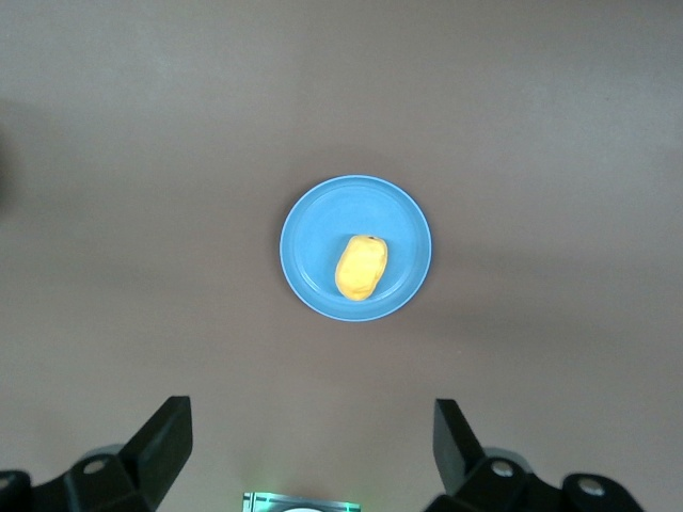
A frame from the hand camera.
- Check whether the plate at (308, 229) sits less than 26in away from the jaw tips. Write 1 for yes and 0 for no.
= 1
- Is the gap between the fingertips and the potato smaller than 11in? Write 1 for yes and 0 for no.
= 0
